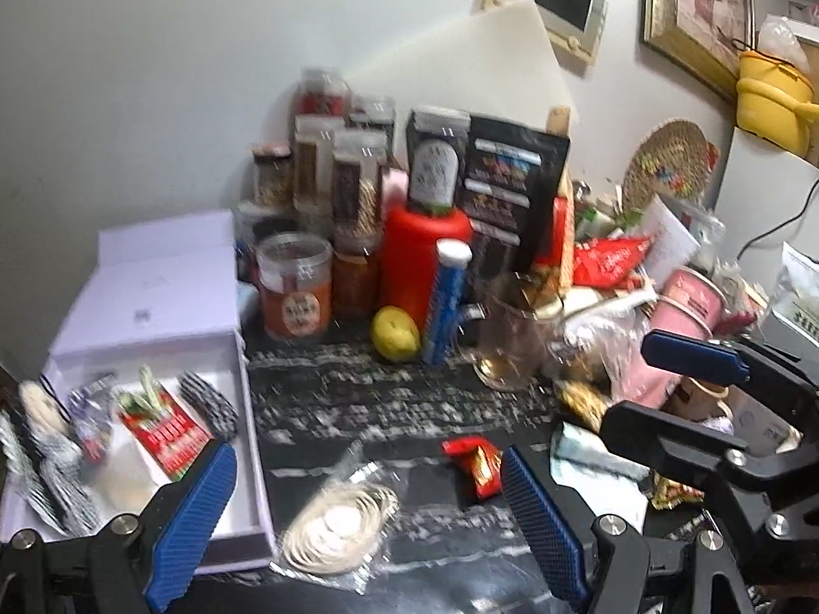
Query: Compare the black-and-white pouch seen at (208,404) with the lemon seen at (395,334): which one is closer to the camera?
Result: The black-and-white pouch.
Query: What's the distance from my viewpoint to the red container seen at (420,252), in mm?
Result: Approximately 413 millimeters.
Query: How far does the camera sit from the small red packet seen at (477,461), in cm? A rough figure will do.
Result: Approximately 31 centimeters.
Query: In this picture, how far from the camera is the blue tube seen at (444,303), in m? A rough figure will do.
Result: Approximately 0.39 meters.
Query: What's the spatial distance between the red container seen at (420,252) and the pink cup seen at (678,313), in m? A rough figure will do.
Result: Approximately 0.30 meters.
